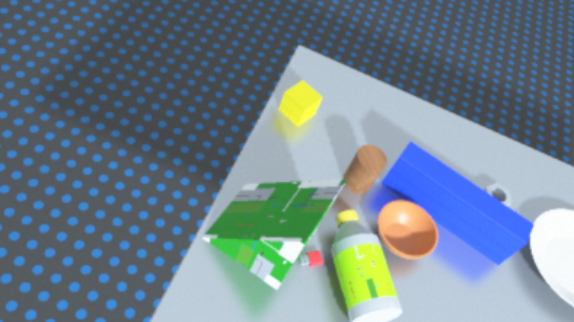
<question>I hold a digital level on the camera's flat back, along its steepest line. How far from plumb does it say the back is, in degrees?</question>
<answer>53</answer>
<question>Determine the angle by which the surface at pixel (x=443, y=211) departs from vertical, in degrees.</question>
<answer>0</answer>
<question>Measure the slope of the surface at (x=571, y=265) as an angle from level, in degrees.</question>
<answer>0</answer>
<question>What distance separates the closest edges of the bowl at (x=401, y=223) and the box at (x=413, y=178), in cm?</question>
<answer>2.0</answer>
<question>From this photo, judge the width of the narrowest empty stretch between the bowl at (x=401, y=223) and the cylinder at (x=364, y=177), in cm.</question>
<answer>3.9</answer>
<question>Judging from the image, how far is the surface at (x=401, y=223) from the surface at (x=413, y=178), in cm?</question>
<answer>6.8</answer>
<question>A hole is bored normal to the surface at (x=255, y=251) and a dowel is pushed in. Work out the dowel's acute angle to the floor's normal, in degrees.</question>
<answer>90</answer>
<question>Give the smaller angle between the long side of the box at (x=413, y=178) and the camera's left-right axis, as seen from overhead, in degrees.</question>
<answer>34</answer>
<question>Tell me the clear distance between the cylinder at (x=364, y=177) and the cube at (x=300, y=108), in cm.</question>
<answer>10.4</answer>
